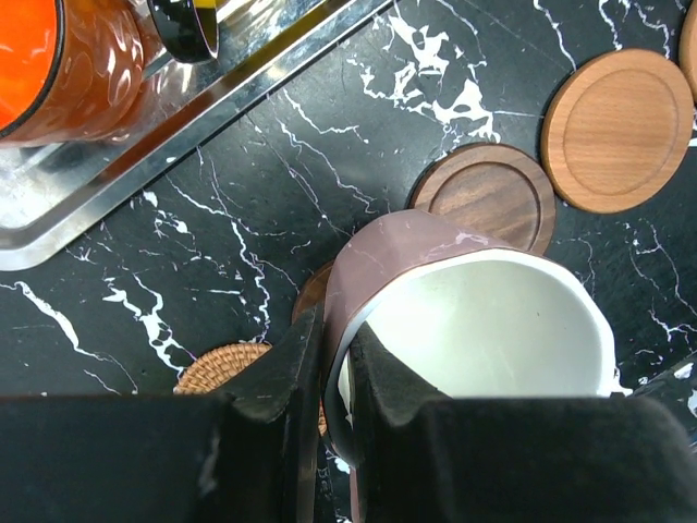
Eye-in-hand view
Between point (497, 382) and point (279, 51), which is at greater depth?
Point (279, 51)
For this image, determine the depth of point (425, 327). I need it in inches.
6.8 in
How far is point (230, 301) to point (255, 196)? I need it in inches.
2.5 in
